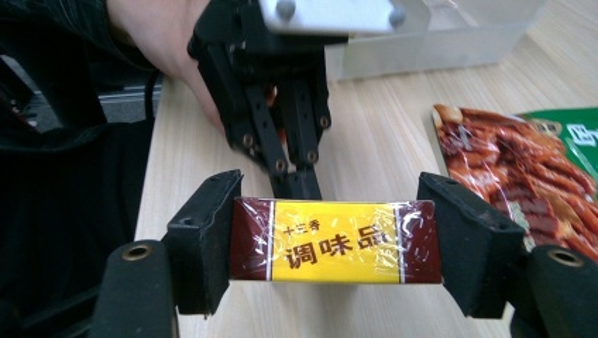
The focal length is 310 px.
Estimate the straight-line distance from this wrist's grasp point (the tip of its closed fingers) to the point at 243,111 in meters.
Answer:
0.069

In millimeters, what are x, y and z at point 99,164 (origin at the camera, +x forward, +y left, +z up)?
(324, 212, 5)

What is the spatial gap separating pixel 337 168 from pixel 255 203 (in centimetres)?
16.4

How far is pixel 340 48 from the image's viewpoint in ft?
0.861

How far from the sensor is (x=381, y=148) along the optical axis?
0.839 ft

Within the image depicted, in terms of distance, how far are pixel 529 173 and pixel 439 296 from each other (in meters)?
0.123

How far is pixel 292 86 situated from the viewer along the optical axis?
0.553 ft

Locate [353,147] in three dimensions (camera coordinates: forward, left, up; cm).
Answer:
(25.6, -4.6, 1.8)

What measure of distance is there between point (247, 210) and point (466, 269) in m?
0.058

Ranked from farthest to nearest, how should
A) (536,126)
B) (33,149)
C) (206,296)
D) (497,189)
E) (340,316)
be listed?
(33,149), (536,126), (497,189), (340,316), (206,296)

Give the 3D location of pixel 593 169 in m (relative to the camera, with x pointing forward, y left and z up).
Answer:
(0.231, -0.223, -0.001)

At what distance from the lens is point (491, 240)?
66 mm

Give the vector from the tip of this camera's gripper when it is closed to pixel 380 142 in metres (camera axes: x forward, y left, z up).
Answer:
(0.147, -0.060, 0.029)

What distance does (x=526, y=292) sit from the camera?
63 millimetres

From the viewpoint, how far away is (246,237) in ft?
0.277

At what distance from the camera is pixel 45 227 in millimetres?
276

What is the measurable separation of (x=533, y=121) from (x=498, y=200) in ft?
0.328

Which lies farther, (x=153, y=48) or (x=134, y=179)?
(x=134, y=179)

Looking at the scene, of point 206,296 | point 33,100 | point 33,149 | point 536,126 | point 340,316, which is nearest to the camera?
point 206,296

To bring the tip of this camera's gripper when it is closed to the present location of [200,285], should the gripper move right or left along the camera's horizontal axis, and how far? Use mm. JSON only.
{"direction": "left", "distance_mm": 31}

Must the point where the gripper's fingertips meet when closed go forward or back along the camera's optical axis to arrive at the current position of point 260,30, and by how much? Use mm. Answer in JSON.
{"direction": "forward", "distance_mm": 20}

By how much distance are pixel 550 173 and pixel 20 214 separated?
1.411ft

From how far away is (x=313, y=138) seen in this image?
0.589 feet

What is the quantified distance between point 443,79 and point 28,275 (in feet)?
1.348

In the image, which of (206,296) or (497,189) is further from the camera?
(497,189)

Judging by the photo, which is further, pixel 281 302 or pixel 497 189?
pixel 497 189

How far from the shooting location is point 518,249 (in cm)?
6.7
